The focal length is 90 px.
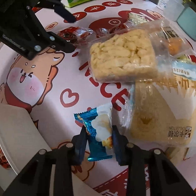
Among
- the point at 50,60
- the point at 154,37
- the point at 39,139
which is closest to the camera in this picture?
the point at 154,37

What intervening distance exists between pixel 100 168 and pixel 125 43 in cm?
17.8

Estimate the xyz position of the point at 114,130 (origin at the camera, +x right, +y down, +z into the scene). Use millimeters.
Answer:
(19, 37, 102)

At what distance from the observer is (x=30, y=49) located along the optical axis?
65 millimetres

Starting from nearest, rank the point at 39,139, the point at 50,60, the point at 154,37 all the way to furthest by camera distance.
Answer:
the point at 154,37
the point at 39,139
the point at 50,60

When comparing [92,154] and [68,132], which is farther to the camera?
[68,132]

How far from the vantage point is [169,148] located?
0.108 metres

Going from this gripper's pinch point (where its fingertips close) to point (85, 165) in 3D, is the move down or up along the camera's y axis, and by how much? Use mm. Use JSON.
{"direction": "down", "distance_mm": 63}

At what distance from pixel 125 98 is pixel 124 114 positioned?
0.073 feet

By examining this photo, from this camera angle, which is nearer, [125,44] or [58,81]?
[125,44]

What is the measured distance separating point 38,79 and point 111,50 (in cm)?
13.6

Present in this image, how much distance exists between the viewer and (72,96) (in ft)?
0.442

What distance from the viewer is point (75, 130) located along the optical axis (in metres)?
0.127

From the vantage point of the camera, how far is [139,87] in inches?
4.08

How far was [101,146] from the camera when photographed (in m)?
0.097

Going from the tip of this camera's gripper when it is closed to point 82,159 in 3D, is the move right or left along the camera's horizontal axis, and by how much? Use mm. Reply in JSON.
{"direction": "left", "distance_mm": 17}

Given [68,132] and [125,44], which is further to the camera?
[68,132]

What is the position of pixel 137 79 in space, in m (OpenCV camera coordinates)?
(0.046, -0.022, 0.098)

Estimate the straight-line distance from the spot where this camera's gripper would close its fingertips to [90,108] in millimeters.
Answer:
32

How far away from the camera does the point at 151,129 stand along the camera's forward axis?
3.62 inches

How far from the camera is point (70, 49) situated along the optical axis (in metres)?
0.121

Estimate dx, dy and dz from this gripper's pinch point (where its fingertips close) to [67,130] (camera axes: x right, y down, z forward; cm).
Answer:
(-4.9, 0.4, 0.1)

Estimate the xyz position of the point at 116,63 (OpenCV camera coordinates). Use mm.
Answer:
(20, -37, 94)

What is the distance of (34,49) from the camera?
2.61 inches

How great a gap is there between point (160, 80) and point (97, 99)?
0.089m

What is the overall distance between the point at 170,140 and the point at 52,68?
0.210 m

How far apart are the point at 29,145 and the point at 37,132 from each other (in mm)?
40
